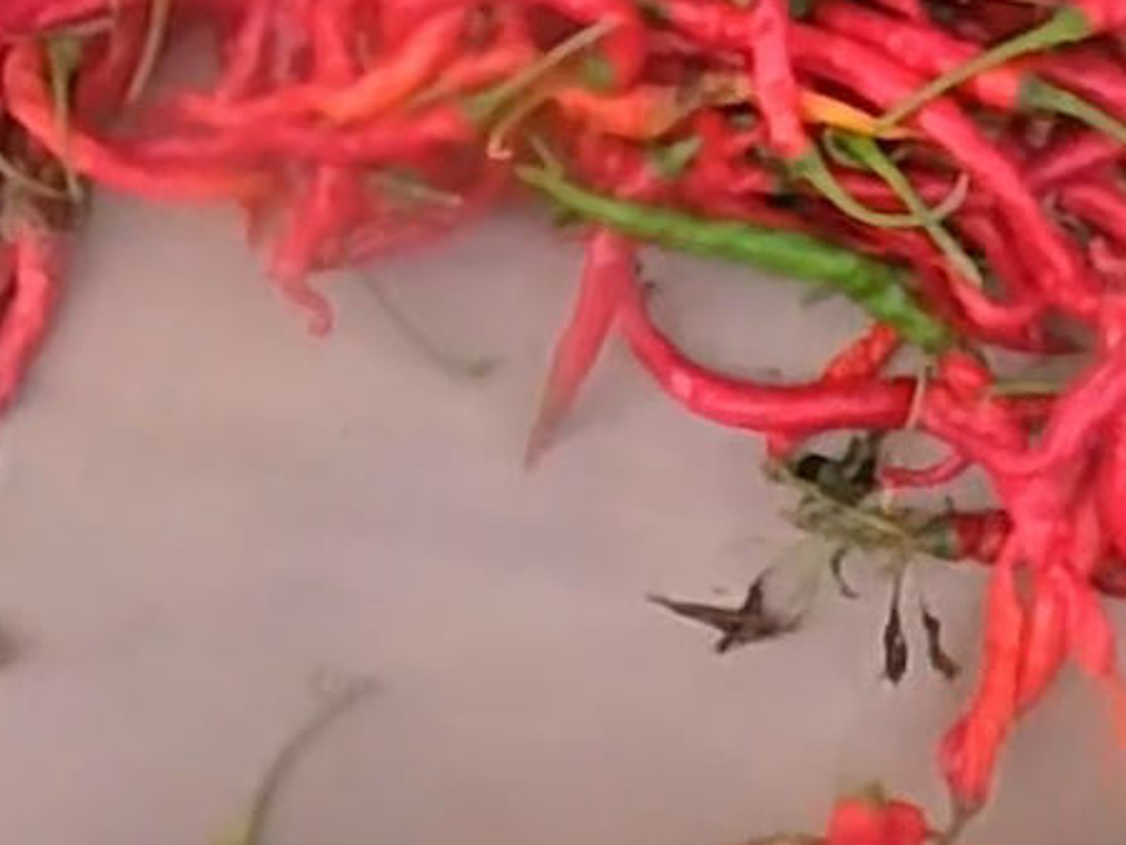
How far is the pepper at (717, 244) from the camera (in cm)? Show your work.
Edge pixels: (526, 171), (945, 329)
Real size ≈ 11.3 cm
Size in pixels = sqrt((945 - 526)^2 + (329 - 171)^2) = 448 px
Focal length ≈ 1970 px
Depth = focal length * real size / size in pixels = 1970 * 11.3 / 448 = 49.7 cm
